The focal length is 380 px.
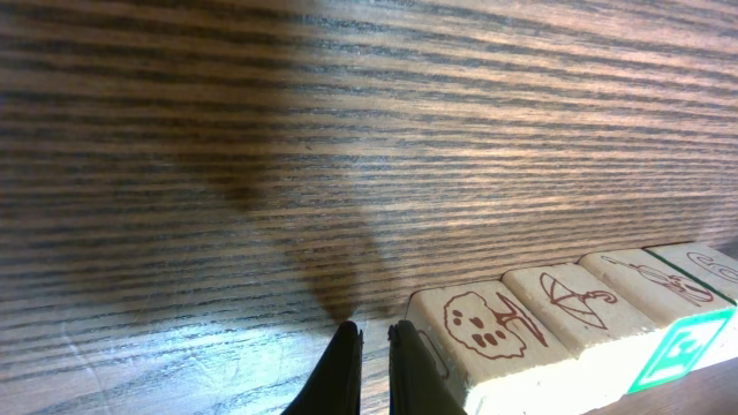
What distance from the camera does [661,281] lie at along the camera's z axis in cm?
11.2

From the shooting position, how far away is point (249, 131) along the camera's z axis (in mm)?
67

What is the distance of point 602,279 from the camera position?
113mm

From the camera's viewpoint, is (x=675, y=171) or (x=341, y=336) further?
(x=675, y=171)

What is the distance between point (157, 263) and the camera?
0.240 feet

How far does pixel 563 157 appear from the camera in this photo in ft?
0.32

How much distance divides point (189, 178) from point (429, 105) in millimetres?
48

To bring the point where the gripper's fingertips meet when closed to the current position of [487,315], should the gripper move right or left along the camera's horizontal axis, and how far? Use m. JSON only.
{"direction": "right", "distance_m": 0.031}

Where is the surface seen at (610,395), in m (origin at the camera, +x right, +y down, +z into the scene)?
(0.067, 0.052, 0.104)

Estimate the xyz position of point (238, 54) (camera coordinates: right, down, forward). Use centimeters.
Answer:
(-2.2, -2.5, 6.1)

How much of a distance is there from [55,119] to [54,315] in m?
0.04

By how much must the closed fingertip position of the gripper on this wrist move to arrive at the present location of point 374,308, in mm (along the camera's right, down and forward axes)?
(2, -7, 5)

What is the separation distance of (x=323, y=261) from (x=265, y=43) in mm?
47

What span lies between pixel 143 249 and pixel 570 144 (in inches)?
3.97

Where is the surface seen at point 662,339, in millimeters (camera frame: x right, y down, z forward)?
(78, 35, 99)

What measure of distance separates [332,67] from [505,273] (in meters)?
0.08

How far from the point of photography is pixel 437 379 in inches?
2.57

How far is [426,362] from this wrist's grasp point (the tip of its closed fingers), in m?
0.03

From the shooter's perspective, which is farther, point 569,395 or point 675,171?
point 675,171

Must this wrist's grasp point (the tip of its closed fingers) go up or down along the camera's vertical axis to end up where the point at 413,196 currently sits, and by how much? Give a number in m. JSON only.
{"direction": "up", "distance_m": 0.037}

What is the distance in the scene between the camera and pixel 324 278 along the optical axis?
0.09 metres

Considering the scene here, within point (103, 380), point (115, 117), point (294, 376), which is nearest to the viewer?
point (115, 117)

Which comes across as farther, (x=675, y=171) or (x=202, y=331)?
(x=675, y=171)

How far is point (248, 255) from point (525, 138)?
0.227ft

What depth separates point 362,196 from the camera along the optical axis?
0.269ft

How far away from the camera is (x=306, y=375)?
0.340ft

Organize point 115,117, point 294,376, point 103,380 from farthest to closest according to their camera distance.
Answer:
1. point 294,376
2. point 103,380
3. point 115,117
